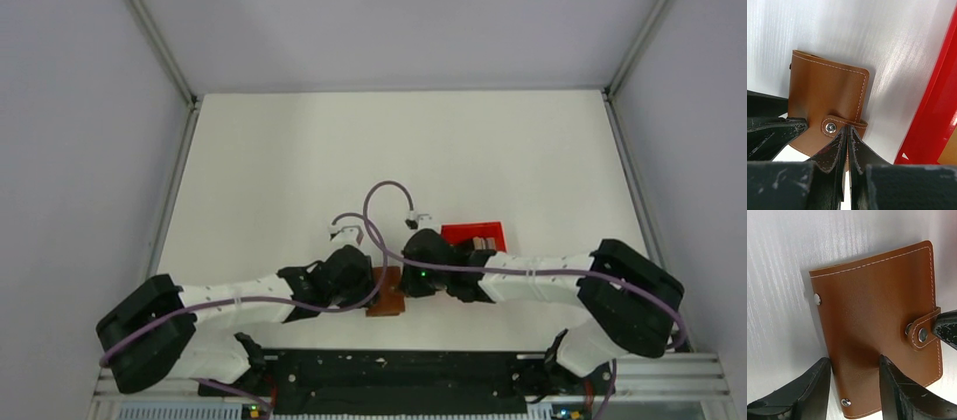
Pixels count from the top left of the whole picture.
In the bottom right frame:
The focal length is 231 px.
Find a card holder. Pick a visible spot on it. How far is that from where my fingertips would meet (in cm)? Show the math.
Where the fingertips would meet: at (853, 362), depth ≈ 14.9 cm
Card holder: at (878, 303), depth ≈ 13.7 cm
Ahead = object depth - fingertip depth = 13.7 - 14.9 = -1.2 cm
Right of the fingertips ≈ 1.5 cm
Down from the fingertips ≈ -3.6 cm
Straight-line distance = sqrt(ahead^2 + right^2 + down^2) = sqrt((-1.2)^2 + 1.5^2 + (-3.6)^2) = 4.1 cm
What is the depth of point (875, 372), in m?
0.15
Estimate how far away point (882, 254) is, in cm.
13.1
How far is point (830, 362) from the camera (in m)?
0.14
